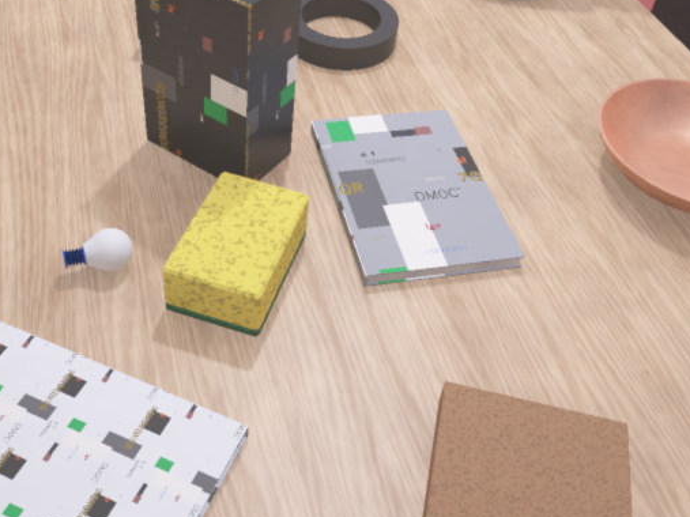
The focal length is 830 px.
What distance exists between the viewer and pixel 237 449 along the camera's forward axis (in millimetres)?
482

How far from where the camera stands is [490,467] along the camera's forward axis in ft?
1.54

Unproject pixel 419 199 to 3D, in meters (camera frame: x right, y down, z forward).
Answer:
(0.056, -0.045, 0.627)

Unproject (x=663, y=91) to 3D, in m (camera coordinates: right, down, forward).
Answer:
(0.275, -0.145, 0.723)

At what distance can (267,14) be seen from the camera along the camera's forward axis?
535 millimetres

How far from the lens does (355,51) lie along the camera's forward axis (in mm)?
740

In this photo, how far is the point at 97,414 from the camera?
1.564 ft

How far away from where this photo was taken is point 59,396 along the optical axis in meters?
0.48

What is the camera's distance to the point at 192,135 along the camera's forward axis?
2.042ft

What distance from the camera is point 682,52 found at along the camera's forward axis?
829 mm

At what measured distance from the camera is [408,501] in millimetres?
474
